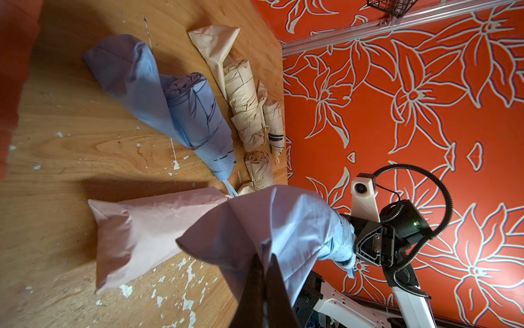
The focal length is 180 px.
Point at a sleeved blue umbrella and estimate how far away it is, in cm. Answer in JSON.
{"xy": [122, 55], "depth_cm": 15.8}
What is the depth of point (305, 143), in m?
0.81
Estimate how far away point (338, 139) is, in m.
0.76
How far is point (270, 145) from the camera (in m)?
0.59
